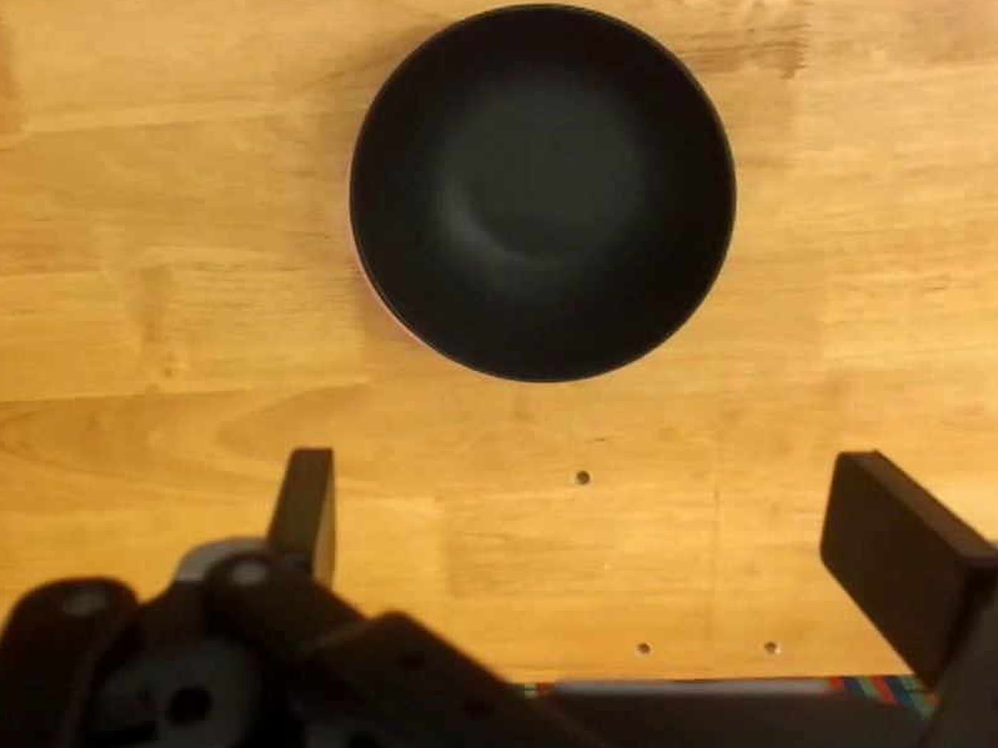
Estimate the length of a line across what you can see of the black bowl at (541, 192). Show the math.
True size ≈ 17.1 cm
Edges: (543, 5), (543, 382)
Size in the image = 382 - 5 = 377 px
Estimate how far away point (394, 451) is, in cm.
55.0
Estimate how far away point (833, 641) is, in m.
0.588
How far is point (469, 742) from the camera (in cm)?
8.0
